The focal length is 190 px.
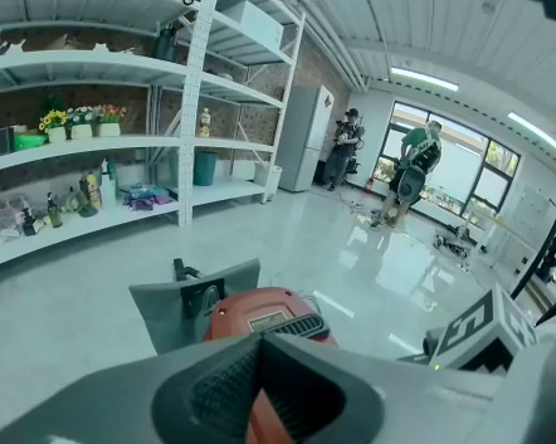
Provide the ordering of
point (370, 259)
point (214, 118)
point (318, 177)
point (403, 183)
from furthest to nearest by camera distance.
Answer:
1. point (318, 177)
2. point (403, 183)
3. point (214, 118)
4. point (370, 259)

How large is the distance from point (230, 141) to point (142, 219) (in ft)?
2.708

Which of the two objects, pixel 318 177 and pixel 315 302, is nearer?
pixel 315 302

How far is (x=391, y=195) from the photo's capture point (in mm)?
2458

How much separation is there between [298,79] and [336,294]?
9.644 ft

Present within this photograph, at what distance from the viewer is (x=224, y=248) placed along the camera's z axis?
1078 millimetres

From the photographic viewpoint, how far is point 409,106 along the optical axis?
12.631ft

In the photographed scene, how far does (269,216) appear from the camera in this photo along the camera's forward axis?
5.477 feet

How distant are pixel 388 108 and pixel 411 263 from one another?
164.70 inches

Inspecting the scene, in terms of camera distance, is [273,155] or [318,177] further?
[318,177]

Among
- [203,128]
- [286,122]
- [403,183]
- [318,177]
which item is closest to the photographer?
[203,128]

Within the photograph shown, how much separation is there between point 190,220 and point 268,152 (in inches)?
68.79

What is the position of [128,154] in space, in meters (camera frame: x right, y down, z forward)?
(-1.117, -0.556, 1.199)

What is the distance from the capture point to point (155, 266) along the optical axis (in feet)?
2.615

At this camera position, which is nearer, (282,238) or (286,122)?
(282,238)

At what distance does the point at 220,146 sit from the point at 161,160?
57.1cm

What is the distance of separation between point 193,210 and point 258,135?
1.422 metres

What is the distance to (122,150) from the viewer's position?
1.150 metres

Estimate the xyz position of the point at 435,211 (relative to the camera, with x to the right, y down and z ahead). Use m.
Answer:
(3.858, -0.348, 4.037)

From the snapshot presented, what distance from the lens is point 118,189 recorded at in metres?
1.095

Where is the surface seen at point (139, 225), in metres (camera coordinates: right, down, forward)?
(-0.901, 0.003, 1.067)

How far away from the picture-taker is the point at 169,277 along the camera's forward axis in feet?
2.499

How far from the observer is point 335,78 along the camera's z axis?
3367 millimetres
